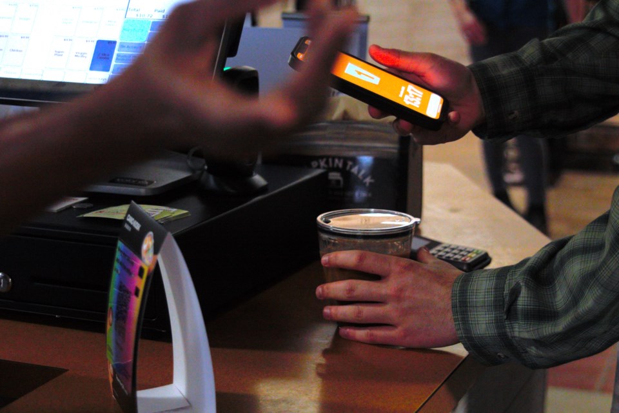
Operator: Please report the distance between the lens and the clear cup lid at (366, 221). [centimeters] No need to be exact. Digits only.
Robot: 101
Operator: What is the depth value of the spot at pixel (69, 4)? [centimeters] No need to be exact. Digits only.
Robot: 105
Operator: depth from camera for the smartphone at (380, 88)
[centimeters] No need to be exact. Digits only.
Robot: 100
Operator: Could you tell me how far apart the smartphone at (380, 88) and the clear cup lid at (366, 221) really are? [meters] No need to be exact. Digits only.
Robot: 0.12
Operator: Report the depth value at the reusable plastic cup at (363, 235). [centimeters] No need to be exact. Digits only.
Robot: 97
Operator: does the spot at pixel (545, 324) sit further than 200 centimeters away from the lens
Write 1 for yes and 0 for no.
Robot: 0
